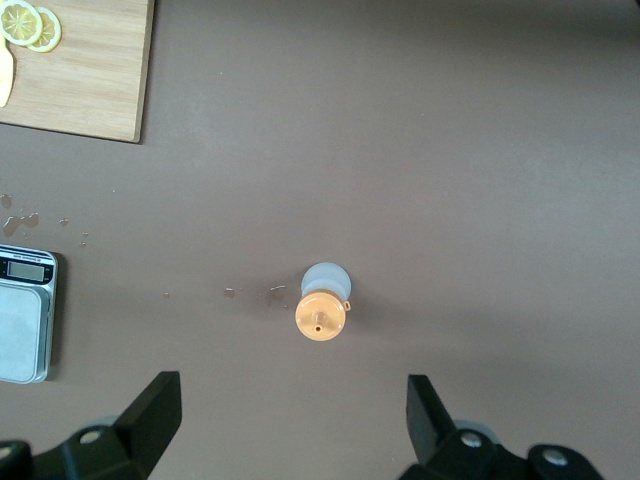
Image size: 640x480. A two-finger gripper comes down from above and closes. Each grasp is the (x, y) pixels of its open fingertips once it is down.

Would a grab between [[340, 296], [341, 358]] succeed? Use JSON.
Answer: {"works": false, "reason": "slips"}

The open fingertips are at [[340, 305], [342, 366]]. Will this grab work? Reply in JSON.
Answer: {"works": false, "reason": "slips"}

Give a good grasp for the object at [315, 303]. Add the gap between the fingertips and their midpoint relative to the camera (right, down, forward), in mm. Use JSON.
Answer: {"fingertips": [[312, 361], [342, 301]], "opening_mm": 71, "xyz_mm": [5, 93, 399]}

